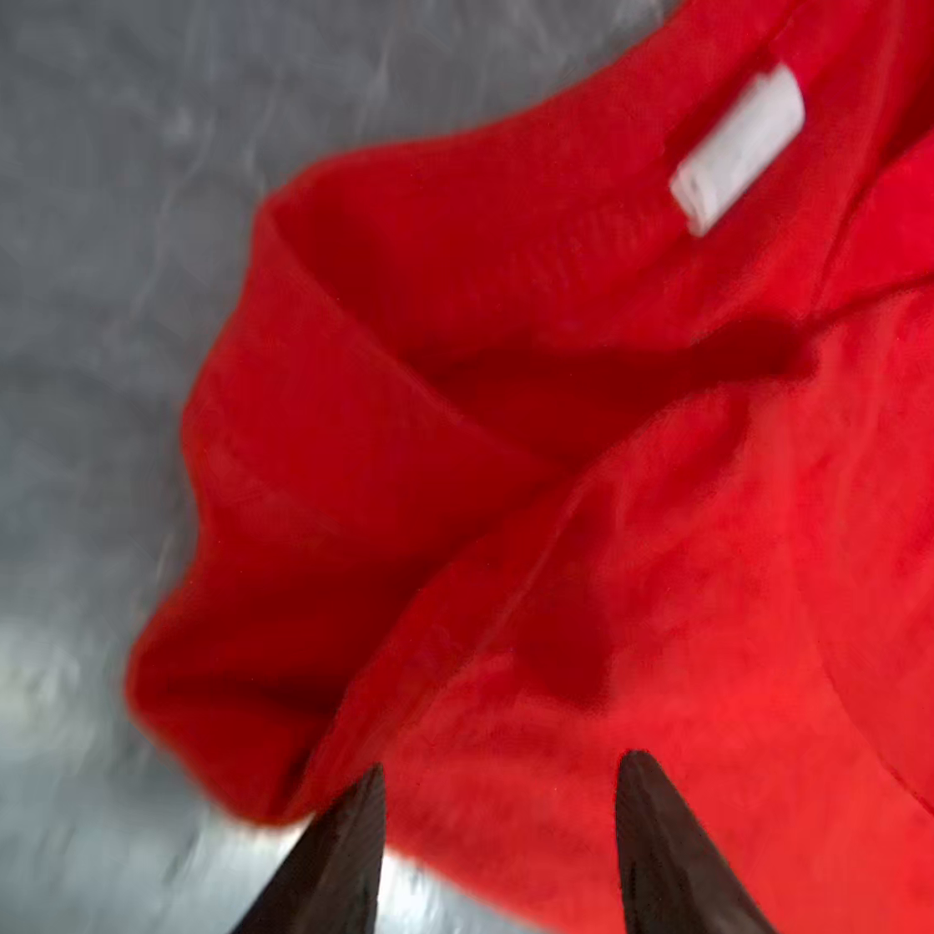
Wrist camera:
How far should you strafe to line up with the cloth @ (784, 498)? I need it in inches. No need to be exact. Right by 2 inches
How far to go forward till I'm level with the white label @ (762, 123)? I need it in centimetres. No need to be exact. Around 5 centimetres
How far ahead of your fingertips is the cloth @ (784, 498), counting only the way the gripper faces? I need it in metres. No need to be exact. Around 0.04 metres
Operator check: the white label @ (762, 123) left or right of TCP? Right
